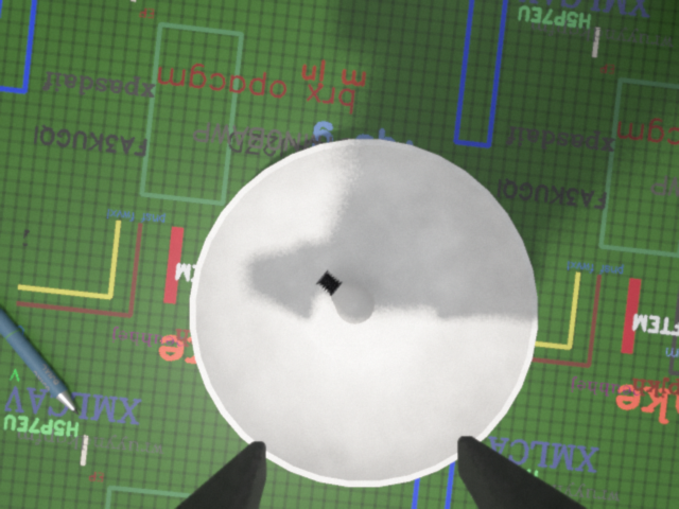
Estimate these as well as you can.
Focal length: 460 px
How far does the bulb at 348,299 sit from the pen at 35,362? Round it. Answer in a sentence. It's about 8 inches.
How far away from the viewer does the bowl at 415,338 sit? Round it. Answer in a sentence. That's 12 inches.
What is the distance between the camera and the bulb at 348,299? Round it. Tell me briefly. Close to 11 inches.
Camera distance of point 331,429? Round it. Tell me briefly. Roughly 11 inches from the viewpoint.
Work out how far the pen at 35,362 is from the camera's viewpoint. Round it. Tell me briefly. Somewhere near 11 inches.
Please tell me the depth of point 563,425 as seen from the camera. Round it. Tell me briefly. Maybe 12 inches.
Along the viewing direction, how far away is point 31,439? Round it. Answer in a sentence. It's about 12 inches away.
